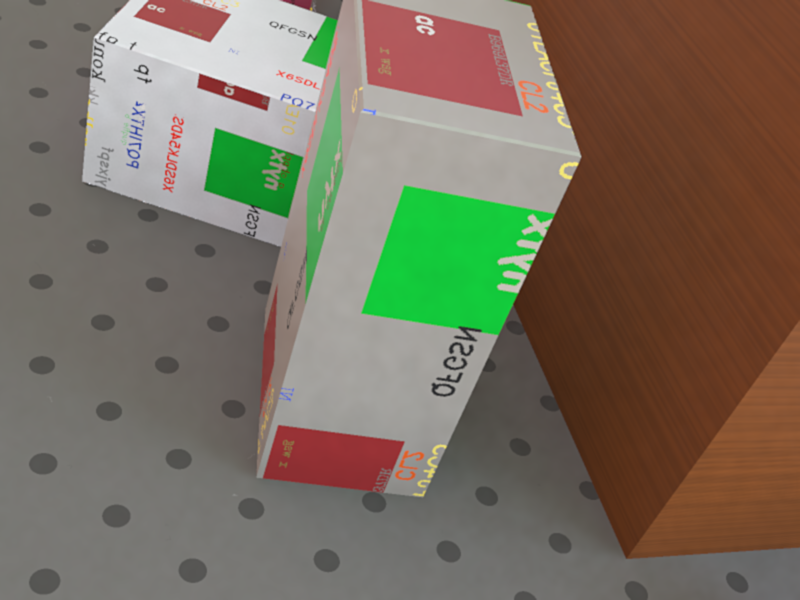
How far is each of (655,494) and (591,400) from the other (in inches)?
2.27

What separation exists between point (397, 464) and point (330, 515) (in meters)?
0.032

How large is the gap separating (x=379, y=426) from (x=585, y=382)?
4.42 inches

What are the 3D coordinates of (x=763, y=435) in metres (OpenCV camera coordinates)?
(0.130, 0.049, 0.365)

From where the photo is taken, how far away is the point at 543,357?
0.476m

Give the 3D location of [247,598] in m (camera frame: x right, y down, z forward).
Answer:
(-0.052, 0.102, 0.350)

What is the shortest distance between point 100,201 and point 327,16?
0.148 metres

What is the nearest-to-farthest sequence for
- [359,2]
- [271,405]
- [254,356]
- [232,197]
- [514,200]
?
[514,200] → [359,2] → [271,405] → [254,356] → [232,197]

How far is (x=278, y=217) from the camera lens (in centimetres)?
48.0

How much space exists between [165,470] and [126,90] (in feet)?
0.575

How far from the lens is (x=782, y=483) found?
15.50 inches

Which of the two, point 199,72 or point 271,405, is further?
point 199,72

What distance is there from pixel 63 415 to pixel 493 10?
217mm

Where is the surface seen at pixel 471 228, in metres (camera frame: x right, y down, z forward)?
(0.022, -0.022, 0.311)

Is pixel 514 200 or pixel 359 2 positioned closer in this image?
pixel 514 200

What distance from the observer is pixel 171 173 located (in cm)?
47.5

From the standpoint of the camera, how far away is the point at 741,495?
1.288ft

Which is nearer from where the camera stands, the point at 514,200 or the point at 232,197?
the point at 514,200

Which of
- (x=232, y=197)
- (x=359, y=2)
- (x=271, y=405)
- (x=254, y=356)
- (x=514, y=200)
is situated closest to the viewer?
(x=514, y=200)

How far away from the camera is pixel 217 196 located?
1.570 ft

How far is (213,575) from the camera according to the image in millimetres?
352

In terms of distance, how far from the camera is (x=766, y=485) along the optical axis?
1.285ft

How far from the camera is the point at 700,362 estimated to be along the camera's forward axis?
36.7 centimetres
